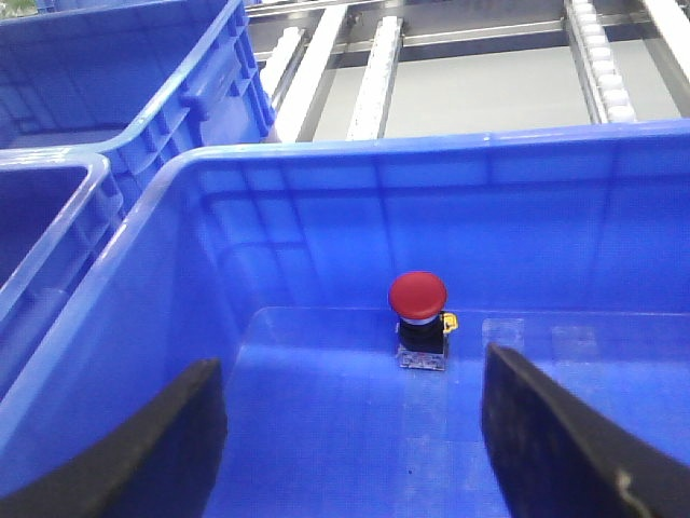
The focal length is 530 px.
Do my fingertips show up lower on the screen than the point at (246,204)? yes
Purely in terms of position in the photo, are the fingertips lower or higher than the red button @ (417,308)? lower
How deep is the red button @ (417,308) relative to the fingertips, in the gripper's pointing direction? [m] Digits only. 0.198
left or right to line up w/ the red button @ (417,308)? right
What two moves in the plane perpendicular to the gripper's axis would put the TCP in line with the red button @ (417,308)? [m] right 0.045, then down 0.081
